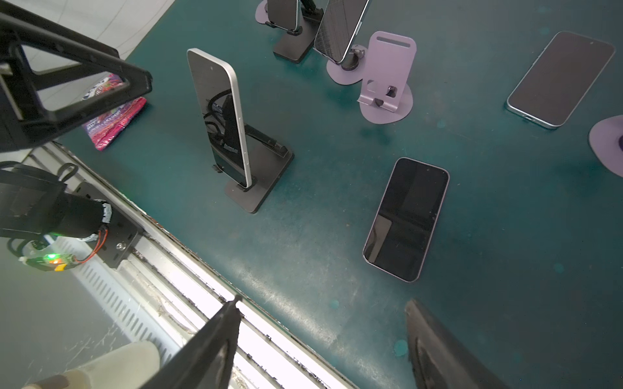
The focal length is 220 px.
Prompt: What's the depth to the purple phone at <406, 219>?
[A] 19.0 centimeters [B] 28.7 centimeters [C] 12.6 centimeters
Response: B

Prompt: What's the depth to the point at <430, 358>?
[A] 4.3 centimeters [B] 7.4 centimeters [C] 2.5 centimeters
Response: B

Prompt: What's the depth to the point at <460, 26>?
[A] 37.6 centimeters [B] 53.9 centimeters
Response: A

